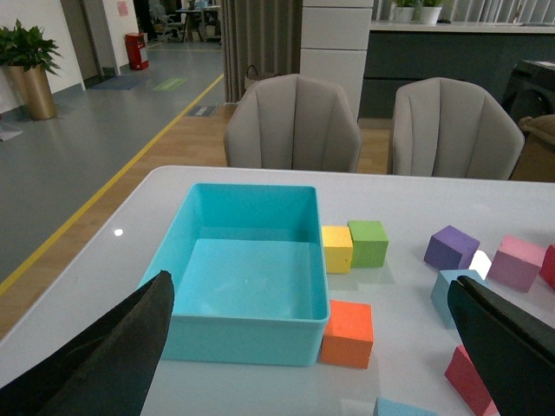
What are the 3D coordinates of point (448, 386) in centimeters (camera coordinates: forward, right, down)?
(42.3, 21.2, 21.5)

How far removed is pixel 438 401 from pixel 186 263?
1.375 ft

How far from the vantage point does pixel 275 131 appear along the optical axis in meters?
1.05

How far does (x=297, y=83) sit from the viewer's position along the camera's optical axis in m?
1.01

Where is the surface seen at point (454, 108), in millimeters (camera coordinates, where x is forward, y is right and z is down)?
(1031, 534, -312)

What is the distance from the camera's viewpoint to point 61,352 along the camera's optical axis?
68 mm

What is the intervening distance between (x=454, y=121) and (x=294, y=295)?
0.82 metres

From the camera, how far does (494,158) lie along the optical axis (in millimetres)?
1044

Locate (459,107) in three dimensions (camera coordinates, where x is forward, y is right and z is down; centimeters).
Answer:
(102.9, 54.6, -31.7)

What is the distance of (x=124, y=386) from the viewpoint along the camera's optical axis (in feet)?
0.25

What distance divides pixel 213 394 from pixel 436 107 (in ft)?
3.25

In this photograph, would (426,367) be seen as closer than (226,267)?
Yes

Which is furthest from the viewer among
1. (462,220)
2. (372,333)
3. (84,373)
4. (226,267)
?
(462,220)

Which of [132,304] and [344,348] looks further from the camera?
[344,348]

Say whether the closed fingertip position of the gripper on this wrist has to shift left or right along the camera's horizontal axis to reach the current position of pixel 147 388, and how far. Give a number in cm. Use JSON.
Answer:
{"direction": "left", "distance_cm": 4.2}

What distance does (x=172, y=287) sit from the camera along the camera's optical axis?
0.332ft

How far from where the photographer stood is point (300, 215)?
0.67 metres

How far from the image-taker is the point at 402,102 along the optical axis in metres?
1.02

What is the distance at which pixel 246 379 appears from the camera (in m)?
0.43

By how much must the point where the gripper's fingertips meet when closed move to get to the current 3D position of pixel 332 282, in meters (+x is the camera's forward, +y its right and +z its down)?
(0.477, 0.084, 0.095)

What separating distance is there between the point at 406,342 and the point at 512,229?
42.5 centimetres

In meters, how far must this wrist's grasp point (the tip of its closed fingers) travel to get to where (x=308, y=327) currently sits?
0.31

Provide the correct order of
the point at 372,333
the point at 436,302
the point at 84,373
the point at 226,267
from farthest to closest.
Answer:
the point at 226,267 → the point at 436,302 → the point at 372,333 → the point at 84,373

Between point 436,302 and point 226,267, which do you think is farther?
point 226,267

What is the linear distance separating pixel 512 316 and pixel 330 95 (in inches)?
39.30

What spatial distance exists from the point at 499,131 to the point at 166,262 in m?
1.02

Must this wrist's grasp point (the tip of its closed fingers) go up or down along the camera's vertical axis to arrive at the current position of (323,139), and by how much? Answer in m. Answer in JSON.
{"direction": "up", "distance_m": 0.244}
